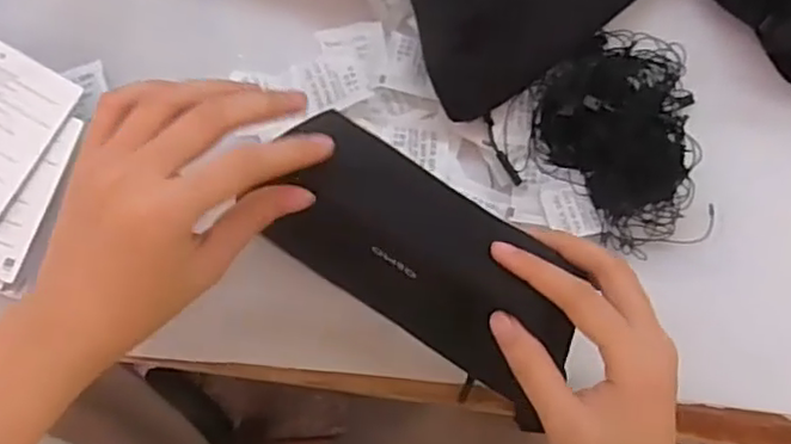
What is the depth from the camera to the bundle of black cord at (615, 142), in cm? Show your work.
Edge pixels: (626, 33), (627, 253)
Physical span parallel to the image plane ~ 13.4 cm
Span in the image = sqrt((627 - 626)**2 + (253 - 33)**2) = 220 px
Focal length ~ 720 px
Depth = focal length * physical span / span in the image = 720 * 13.4 / 220 = 43.9 cm
